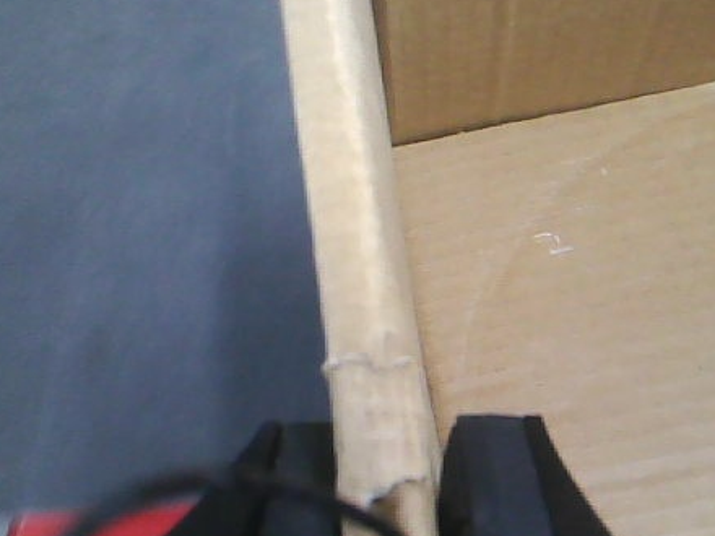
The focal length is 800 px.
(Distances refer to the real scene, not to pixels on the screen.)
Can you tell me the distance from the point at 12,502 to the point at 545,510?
0.437 meters

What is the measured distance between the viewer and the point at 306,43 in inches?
4.33

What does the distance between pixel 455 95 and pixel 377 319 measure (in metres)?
0.234

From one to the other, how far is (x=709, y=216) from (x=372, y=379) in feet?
0.814

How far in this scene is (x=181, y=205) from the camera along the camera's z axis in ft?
1.882

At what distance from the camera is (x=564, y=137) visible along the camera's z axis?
0.327 metres

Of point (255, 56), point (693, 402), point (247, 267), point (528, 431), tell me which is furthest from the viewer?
point (255, 56)

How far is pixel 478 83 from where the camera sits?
0.313 m

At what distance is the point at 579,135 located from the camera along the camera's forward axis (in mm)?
326

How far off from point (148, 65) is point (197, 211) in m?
0.156

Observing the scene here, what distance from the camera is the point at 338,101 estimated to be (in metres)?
0.111

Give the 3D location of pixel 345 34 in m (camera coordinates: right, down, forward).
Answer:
(-0.002, -0.032, 0.110)

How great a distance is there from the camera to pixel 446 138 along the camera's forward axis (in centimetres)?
34.2

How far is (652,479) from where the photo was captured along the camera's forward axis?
0.906 ft

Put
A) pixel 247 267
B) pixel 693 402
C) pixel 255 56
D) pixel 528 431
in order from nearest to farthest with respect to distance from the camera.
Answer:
pixel 528 431, pixel 693 402, pixel 247 267, pixel 255 56

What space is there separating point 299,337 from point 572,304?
21.5 cm

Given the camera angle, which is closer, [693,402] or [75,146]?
[693,402]

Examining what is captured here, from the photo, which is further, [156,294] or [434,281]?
[156,294]

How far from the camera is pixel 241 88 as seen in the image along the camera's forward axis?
24.72 inches

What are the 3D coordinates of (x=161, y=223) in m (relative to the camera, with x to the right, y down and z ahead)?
(-0.135, -0.031, 0.564)

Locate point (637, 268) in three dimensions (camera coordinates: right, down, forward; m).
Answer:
(0.103, 0.000, 0.295)

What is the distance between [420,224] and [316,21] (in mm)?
219

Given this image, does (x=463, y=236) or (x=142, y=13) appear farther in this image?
(x=142, y=13)
